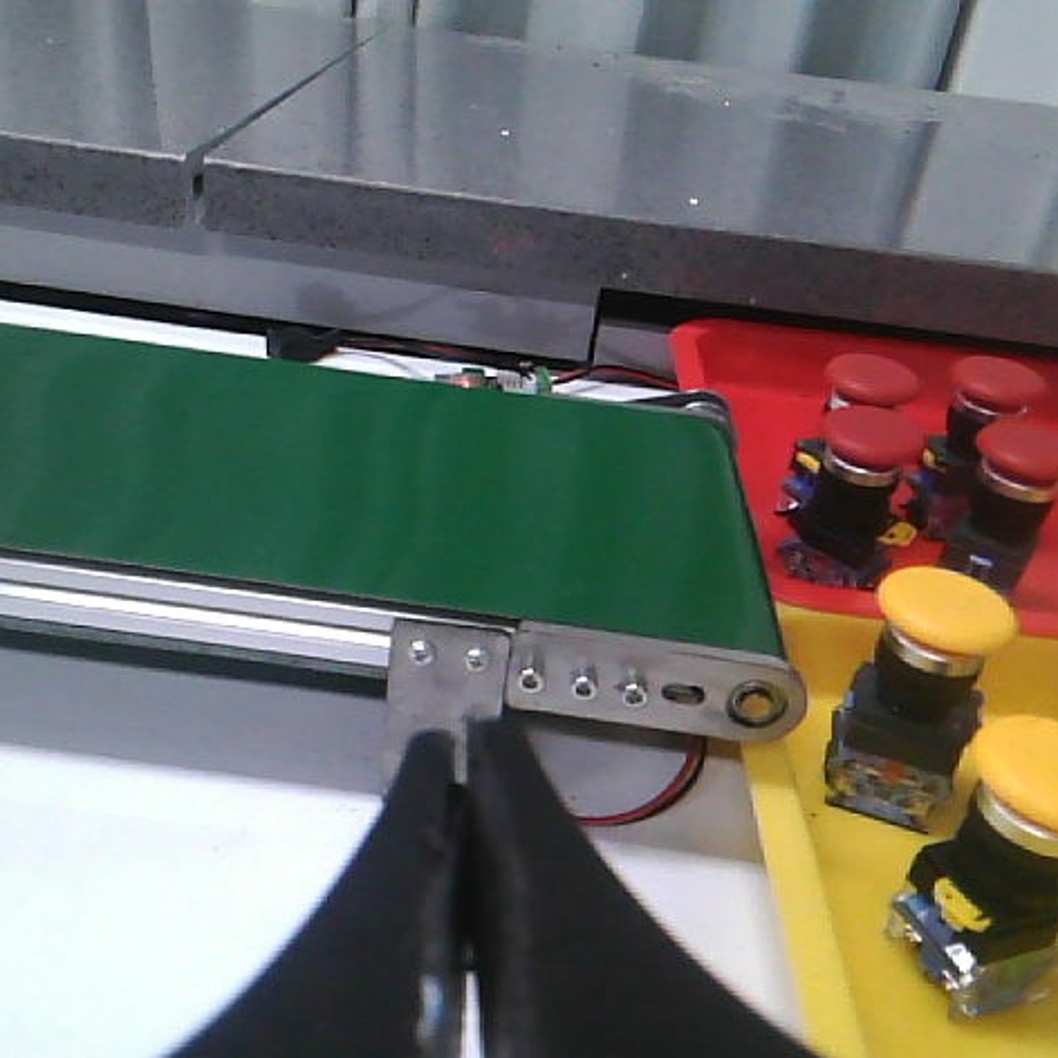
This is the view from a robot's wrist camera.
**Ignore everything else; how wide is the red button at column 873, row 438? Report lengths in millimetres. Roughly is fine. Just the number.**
34

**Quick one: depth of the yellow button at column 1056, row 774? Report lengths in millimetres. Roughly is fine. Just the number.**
272

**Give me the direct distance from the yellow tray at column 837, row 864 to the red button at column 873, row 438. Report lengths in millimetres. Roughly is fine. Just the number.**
153

